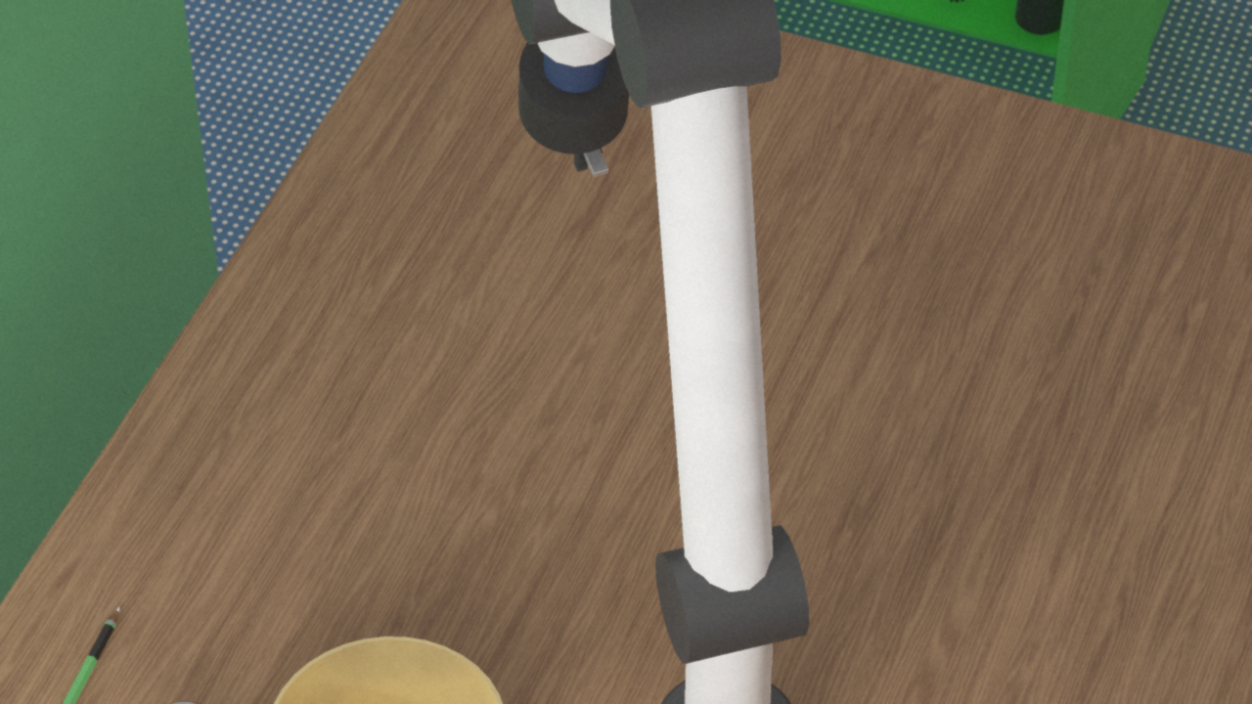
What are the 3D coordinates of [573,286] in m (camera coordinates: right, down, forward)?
(-0.043, -0.054, 2.801)

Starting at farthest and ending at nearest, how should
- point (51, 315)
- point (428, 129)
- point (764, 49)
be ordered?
point (51, 315), point (428, 129), point (764, 49)

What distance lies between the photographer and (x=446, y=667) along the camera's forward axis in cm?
243.5

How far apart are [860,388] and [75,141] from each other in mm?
860

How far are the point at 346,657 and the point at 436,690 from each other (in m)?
0.074

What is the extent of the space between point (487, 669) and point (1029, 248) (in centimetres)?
62.6

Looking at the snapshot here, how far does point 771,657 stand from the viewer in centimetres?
238.0

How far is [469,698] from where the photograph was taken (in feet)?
8.010

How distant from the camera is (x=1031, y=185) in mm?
2883

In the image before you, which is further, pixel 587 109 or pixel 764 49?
pixel 587 109

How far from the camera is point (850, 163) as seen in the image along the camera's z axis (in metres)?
2.901

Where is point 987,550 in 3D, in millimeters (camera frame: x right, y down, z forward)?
(280, 153, 2609)

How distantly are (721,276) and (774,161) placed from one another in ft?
2.470

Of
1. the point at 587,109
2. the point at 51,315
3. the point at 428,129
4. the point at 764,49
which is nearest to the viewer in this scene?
the point at 764,49

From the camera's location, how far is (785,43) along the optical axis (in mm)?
3005

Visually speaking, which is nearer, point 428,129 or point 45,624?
point 45,624

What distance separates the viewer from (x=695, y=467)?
2252mm

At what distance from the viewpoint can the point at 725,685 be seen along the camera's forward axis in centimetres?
236.9

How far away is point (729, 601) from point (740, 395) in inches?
6.51

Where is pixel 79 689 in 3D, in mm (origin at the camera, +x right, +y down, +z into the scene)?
(-406, 251, 2508)

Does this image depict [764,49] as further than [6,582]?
No

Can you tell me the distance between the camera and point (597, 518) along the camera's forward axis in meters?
2.630

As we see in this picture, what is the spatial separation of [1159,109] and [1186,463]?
56.48 inches
